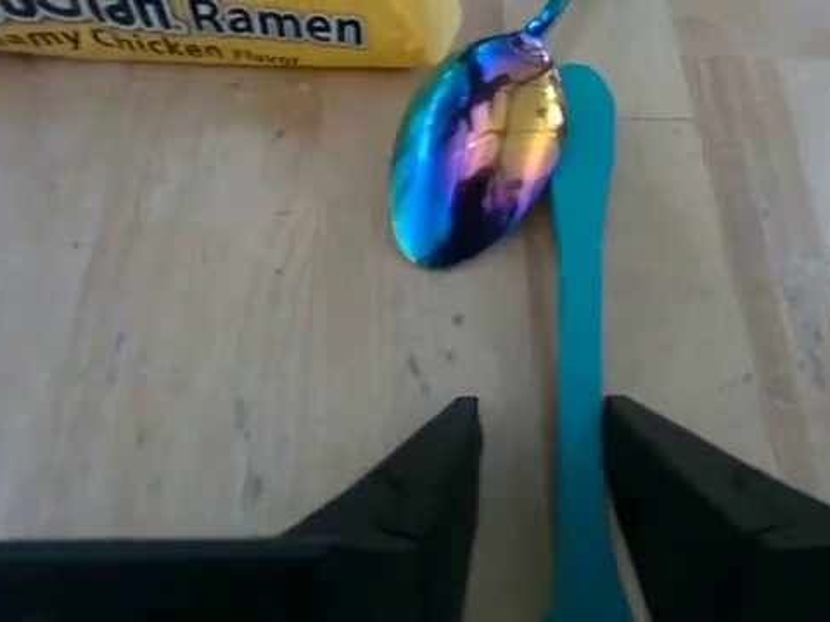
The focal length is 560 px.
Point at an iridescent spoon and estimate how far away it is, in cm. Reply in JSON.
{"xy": [481, 132], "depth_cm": 11.8}
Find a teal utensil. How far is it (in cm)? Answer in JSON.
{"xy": [588, 595], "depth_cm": 10.1}
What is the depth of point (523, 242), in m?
0.124
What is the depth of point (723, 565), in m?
0.062
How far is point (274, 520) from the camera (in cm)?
9.2
